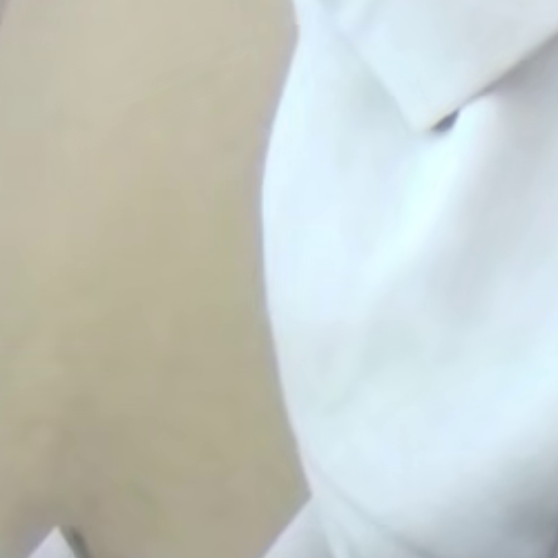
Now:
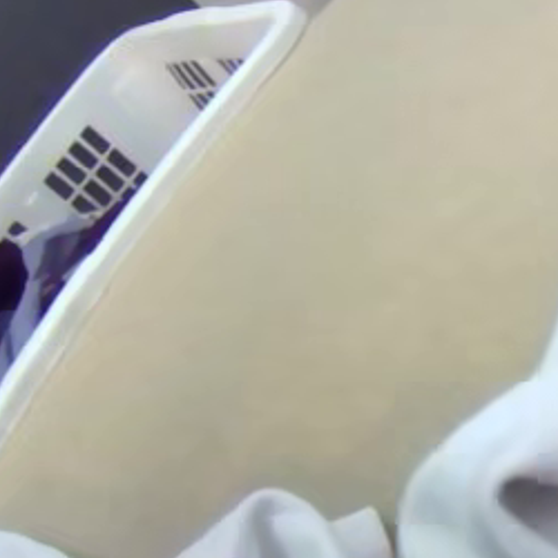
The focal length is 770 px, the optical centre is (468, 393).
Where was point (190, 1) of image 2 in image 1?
out of view
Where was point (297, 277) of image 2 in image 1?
out of view
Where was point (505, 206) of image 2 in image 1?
[89, 209]
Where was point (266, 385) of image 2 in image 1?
out of view
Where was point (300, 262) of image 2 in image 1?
out of view
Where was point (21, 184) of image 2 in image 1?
out of view
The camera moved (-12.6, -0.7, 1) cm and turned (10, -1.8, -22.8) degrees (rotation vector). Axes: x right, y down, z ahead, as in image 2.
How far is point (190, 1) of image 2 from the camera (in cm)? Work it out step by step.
Same point in image 1: out of view, so can't triangulate
Estimated depth ≈ 122.4 cm
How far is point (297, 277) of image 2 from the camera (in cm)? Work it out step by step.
Same point in image 1: out of view, so can't triangulate
Estimated depth ≈ 32.1 cm
